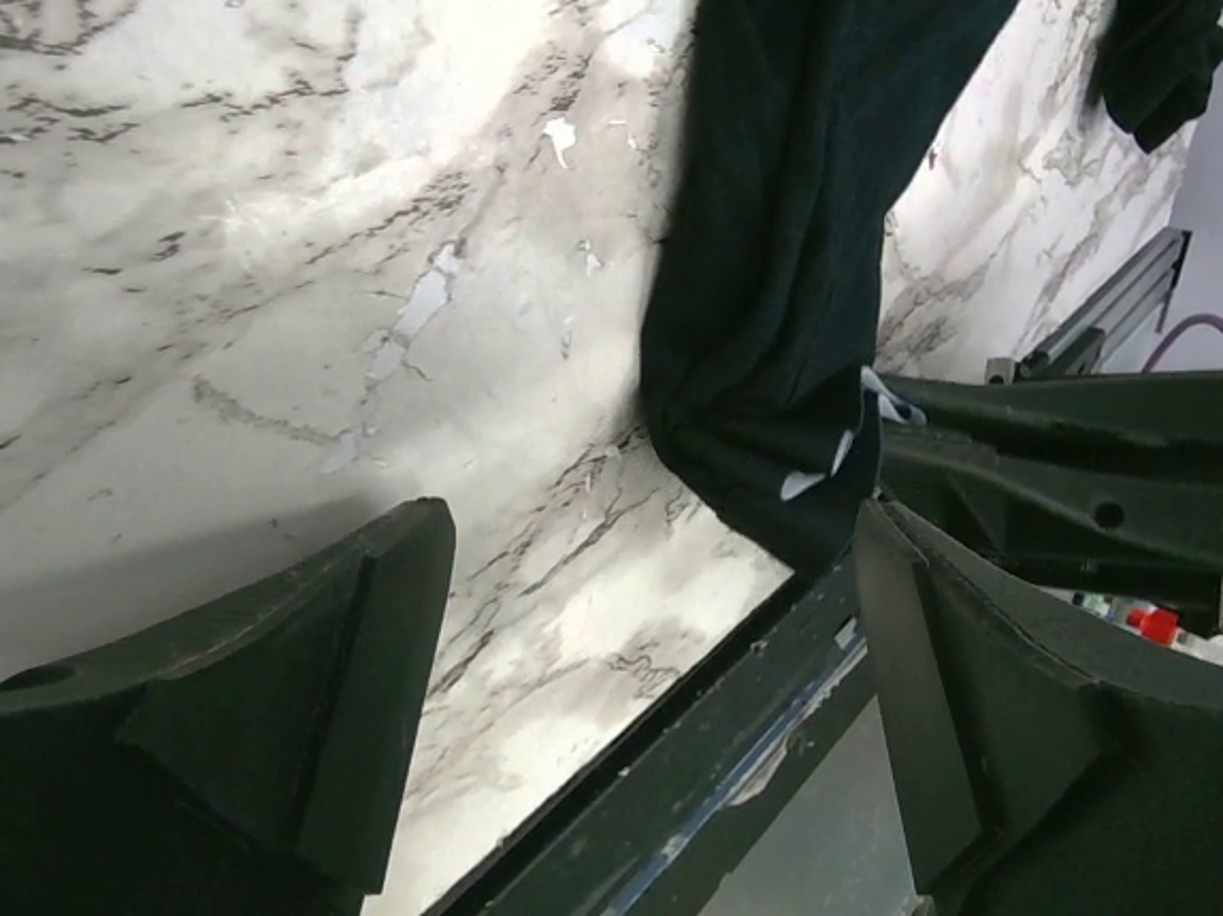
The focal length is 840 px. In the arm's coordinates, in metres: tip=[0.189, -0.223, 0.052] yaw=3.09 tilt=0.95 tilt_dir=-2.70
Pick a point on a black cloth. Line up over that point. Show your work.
Black cloth: pixel (844, 30)
Where the gripper would land: (498, 447)
Gap right in the image ≈ 0.087 m
Gap up in the image ≈ 0.077 m
Image right, in the arm's axes = (cos(yaw), sin(yaw)) = (cos(3.09), sin(3.09)) = (-0.999, 0.052)
Image up, in the arm's axes = (-sin(yaw), cos(yaw)) = (-0.052, -0.999)
Move = gap right · image right + gap up · image up = 0.087 · (-0.999, 0.052) + 0.077 · (-0.052, -0.999) = (-0.091, -0.072) m
Target = tip + move = (0.189, -0.223) + (-0.091, -0.072) = (0.098, -0.295) m
Length of the move = √((-0.091)² + (-0.072)²) = 0.116 m
Lined up to begin with (within 0.02 m)? 0.116 ≥ 0.02, so no
